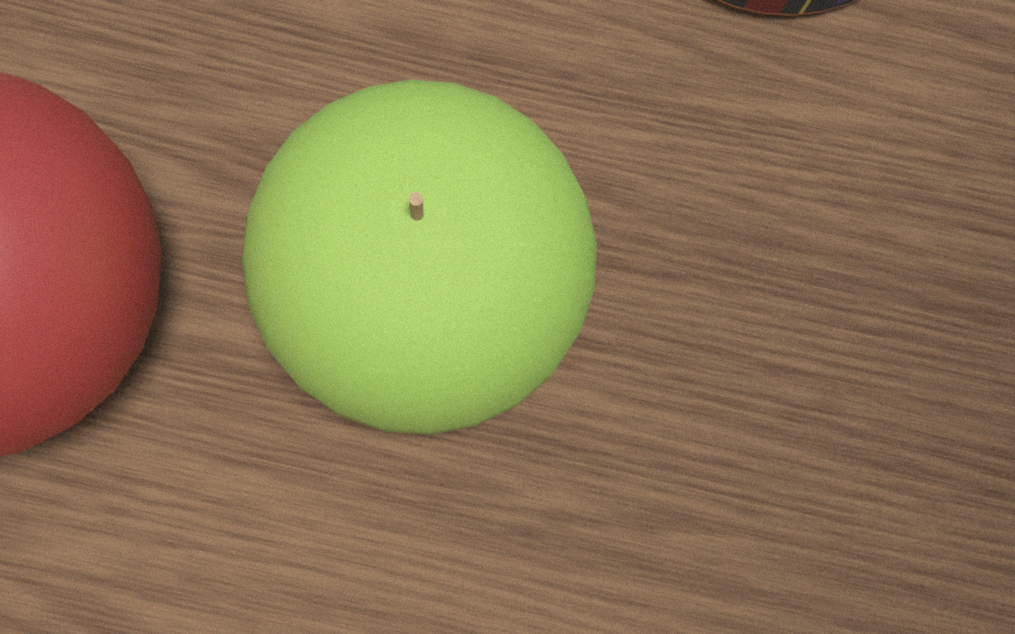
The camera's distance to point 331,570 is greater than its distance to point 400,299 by 55 mm.
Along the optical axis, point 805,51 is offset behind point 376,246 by 85 mm.
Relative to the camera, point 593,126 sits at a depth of 302 mm.
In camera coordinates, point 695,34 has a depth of 308 mm.
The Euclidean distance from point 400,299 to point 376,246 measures 11 mm.
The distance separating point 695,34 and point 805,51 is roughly 28 mm.
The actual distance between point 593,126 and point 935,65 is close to 90 mm.
